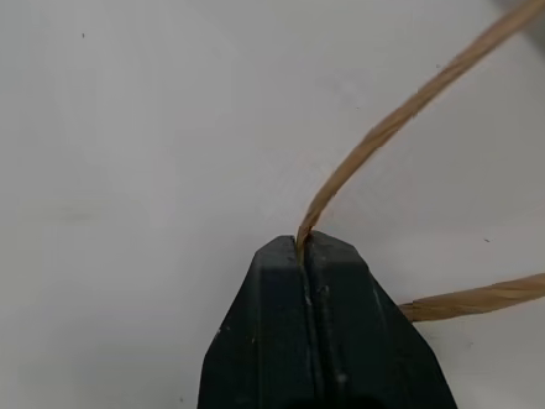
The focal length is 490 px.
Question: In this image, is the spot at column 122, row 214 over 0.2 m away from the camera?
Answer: no

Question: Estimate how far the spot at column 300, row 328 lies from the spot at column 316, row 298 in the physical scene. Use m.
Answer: 0.006 m

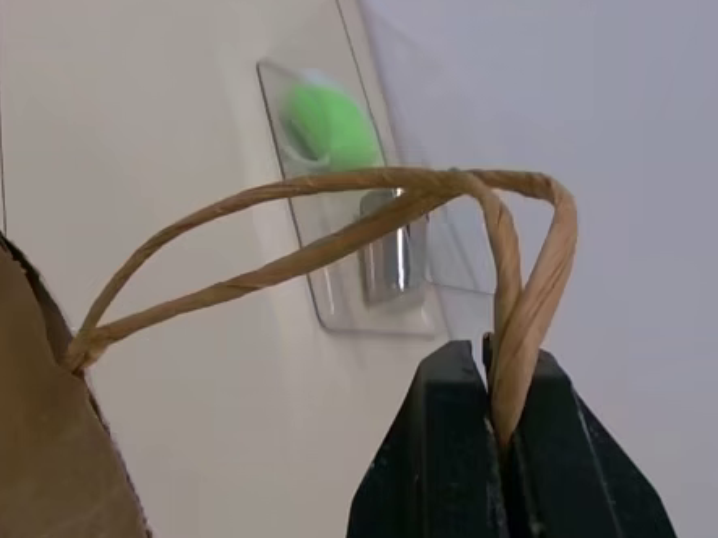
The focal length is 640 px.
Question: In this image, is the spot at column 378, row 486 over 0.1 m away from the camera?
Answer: no

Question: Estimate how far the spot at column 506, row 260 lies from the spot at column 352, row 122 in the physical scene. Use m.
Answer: 0.462 m

